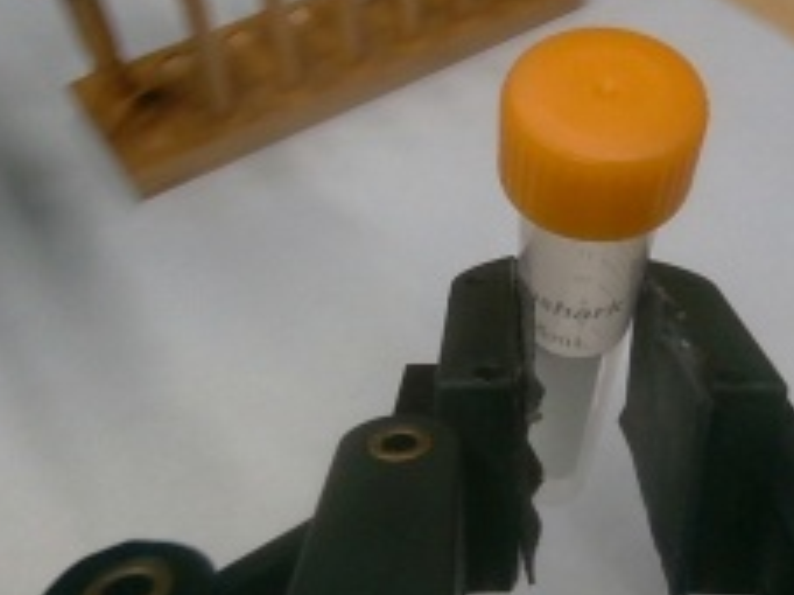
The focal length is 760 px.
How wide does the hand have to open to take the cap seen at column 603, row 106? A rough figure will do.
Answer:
Maybe 0.02 meters.
